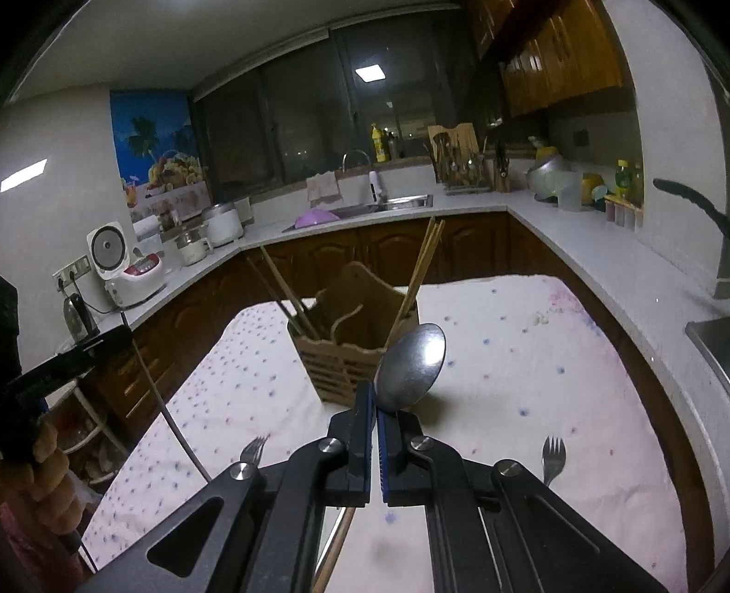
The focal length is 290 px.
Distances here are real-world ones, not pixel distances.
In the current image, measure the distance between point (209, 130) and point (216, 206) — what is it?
0.972m

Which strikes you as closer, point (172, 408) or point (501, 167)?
point (172, 408)

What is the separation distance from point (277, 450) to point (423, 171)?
1.675m

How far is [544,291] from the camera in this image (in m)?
0.491

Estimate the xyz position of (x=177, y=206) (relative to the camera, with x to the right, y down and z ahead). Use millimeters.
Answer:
(-1414, -706, 1740)

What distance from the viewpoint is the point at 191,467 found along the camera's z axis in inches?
11.70

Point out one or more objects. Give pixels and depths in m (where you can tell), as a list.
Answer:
- counter [571,238]: 0.618 m
- sink [387,203]
- wooden utensil holder [359,339]
- dotted tablecloth [502,348]: 0.401 m
- metal spoon [412,369]: 0.096 m

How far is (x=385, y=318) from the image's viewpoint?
339mm

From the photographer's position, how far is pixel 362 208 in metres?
1.676

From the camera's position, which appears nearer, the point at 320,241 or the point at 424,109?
the point at 320,241

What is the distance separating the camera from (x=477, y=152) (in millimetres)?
1359

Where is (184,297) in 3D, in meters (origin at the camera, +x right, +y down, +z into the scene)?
(-0.828, -0.009, 1.120)

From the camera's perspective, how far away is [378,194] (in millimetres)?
1617

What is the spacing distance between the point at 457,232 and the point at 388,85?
3.987 feet

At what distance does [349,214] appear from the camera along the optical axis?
5.428ft

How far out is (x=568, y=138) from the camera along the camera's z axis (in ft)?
3.745

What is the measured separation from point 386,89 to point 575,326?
188.4cm

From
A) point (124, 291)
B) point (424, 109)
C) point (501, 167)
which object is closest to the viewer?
point (124, 291)
